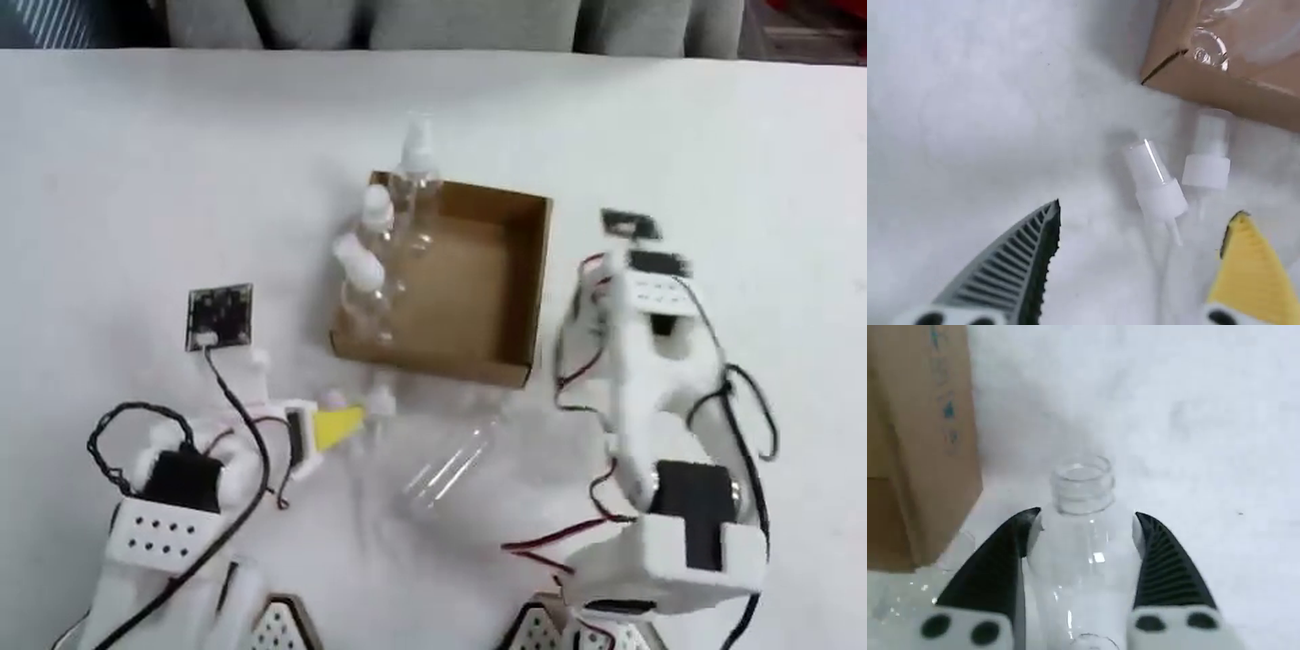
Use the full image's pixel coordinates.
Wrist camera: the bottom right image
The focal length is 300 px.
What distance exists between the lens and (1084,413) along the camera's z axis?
0.400ft

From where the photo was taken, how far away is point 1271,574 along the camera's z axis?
16.0 centimetres

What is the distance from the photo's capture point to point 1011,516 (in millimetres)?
148

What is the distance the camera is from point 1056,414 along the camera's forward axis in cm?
12.2

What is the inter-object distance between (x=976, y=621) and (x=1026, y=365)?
87 millimetres

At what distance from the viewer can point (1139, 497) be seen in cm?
14.0

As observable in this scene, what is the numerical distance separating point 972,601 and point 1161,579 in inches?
2.20

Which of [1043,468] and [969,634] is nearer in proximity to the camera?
[969,634]

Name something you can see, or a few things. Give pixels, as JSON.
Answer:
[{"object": "open-necked bottle", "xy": [1082, 487]}, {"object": "box", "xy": [921, 440]}]

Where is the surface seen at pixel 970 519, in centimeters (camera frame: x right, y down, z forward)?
(-5.8, 1.6, 15.1)

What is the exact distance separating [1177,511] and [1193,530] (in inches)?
0.54

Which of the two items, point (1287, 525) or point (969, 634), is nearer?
point (969, 634)

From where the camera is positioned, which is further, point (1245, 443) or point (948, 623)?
point (1245, 443)

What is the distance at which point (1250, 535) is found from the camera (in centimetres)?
14.8

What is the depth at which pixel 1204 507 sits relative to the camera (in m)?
0.14

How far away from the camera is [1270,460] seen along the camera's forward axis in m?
0.13

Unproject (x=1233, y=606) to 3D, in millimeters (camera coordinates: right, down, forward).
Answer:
(82, 67, 173)
